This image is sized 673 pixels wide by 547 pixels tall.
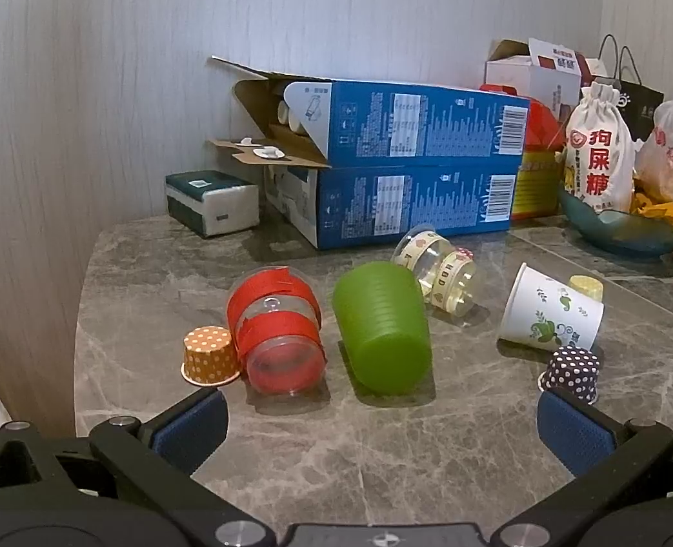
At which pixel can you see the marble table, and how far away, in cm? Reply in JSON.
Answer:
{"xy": [266, 444], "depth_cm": 28.8}

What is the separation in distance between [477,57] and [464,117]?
1.245ft

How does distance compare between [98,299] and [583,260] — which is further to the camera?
[583,260]

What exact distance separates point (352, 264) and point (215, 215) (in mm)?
199

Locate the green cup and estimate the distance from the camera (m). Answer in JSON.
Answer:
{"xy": [382, 328], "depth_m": 0.319}

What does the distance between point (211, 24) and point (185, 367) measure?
1.780 ft

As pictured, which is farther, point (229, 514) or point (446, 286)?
point (446, 286)

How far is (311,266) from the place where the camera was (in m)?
0.55

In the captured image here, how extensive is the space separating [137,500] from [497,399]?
0.30 meters

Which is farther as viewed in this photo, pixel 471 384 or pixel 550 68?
pixel 550 68

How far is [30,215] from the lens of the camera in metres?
0.63

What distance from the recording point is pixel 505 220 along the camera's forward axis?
2.237 ft

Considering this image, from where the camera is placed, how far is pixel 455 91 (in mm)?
562

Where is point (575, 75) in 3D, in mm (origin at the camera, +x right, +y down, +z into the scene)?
(471, -402, 823)

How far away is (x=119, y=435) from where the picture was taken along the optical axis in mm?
88

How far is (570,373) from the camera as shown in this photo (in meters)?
0.31

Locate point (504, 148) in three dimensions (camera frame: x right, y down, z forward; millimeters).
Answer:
(233, -177, 632)

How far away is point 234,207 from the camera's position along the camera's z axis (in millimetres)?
627

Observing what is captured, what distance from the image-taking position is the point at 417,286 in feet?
1.22
